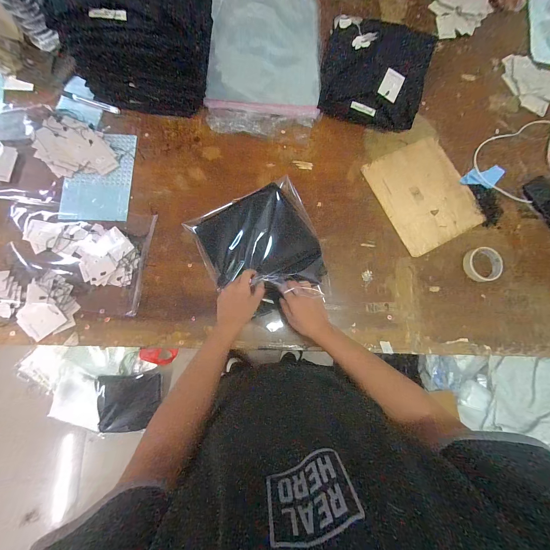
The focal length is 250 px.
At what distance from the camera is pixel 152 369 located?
1.227 m

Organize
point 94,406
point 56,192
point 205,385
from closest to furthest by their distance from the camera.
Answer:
point 205,385 → point 56,192 → point 94,406

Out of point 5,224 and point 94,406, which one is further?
point 94,406

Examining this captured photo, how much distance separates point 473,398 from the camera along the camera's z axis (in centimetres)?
105.4

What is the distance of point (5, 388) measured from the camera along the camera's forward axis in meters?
1.418

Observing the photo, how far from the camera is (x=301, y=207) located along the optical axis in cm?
60.9

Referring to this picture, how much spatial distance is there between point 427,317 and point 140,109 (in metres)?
0.905

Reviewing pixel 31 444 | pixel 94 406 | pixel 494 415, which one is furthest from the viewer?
pixel 31 444

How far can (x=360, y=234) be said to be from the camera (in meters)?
0.662

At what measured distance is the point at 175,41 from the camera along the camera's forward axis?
0.558 m

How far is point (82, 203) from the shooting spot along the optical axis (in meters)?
0.622

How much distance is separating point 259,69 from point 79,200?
0.591 metres

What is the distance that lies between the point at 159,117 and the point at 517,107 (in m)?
1.013

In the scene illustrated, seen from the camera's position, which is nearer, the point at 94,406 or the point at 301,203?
the point at 301,203

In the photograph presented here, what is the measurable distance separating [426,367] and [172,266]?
1145mm

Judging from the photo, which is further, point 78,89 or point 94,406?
point 94,406

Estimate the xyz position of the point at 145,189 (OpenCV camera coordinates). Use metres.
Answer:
(-0.326, -0.214, 0.636)

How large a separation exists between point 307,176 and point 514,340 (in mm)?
670

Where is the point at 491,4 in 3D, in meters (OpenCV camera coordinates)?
(0.654, -0.819, 0.767)

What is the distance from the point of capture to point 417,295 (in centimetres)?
64.7

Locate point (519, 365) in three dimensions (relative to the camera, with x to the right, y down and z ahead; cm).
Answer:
(102.0, 37.9, 105.9)

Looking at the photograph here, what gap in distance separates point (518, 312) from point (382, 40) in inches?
30.72

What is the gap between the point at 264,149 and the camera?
0.667m
